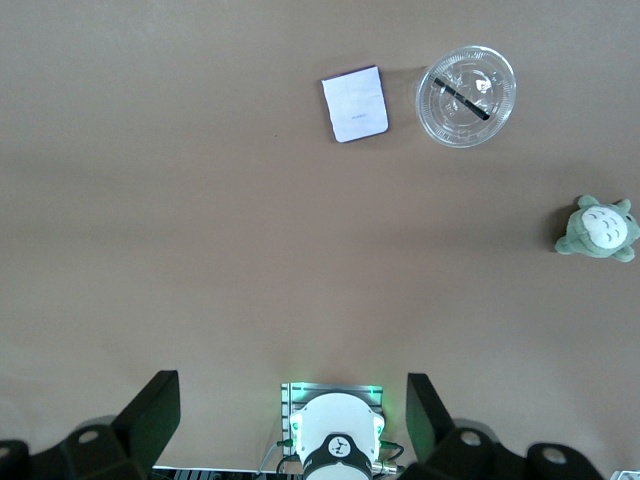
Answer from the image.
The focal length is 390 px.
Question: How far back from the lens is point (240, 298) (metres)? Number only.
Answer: 0.661

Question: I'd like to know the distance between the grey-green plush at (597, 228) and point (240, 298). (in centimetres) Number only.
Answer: 54.9

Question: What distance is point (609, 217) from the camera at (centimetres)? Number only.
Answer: 53.0

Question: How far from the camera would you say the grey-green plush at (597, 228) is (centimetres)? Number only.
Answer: 53.0

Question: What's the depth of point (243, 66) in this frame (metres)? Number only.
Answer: 0.510

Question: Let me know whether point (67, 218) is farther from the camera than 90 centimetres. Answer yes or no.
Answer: no

